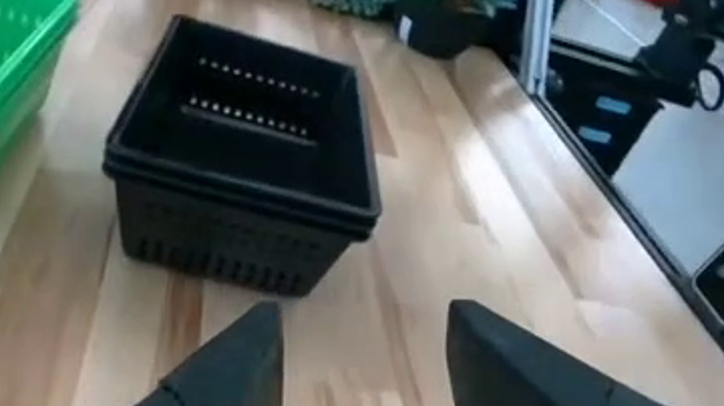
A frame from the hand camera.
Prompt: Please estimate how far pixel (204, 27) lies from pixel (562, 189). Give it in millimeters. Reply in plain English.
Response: The straight-line distance between pixel (204, 27) and pixel (562, 189) is 307 mm.

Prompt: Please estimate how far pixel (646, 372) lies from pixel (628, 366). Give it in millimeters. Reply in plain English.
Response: The straight-line distance between pixel (646, 372) and pixel (628, 366) is 12 mm.

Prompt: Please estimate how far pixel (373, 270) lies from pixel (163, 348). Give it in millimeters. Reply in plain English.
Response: The straight-line distance between pixel (373, 270) and pixel (163, 348) is 129 mm.

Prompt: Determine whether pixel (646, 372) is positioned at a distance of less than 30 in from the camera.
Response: Yep.

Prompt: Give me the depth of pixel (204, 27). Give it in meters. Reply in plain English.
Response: The estimated depth of pixel (204, 27) from the camera is 0.388 m.

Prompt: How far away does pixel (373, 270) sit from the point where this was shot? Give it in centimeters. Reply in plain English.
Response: From the viewpoint of this photo, pixel (373, 270) is 35.0 cm away.

